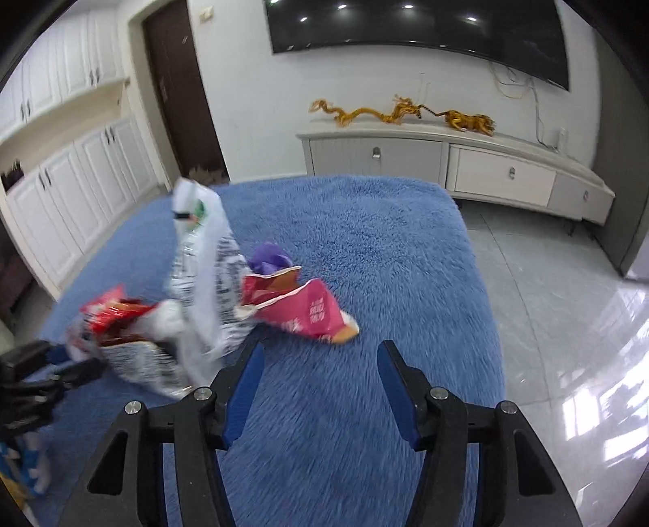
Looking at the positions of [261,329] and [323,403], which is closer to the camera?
[323,403]

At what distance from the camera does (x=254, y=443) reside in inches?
4.48

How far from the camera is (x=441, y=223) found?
22.7cm

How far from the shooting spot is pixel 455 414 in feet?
0.197

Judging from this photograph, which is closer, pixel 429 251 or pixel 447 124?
pixel 429 251

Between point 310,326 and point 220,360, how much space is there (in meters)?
0.059

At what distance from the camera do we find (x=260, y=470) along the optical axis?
0.336 ft

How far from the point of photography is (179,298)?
12.8cm

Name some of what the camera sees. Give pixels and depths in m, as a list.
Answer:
- pink carton (312, 312): 0.144 m
- white plastic bag (207, 251): 0.127 m
- red snack wrapper (110, 312): 0.138 m
- white cabinet (445, 161): 0.865 m
- purple scrap (269, 257): 0.172 m

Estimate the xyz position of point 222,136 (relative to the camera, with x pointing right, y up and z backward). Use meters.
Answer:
(-0.588, 0.879, -1.236)

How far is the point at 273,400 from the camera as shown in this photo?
0.432 feet

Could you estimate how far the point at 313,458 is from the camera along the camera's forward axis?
106mm

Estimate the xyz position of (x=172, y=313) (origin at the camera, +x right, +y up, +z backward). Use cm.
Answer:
(-9.9, -2.1, -14.7)

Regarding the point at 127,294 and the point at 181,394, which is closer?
the point at 181,394

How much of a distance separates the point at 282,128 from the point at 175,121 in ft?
4.790

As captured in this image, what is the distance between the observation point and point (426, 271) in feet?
0.607

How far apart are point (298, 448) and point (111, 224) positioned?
2.325 m

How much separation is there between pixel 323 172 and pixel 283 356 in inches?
40.07
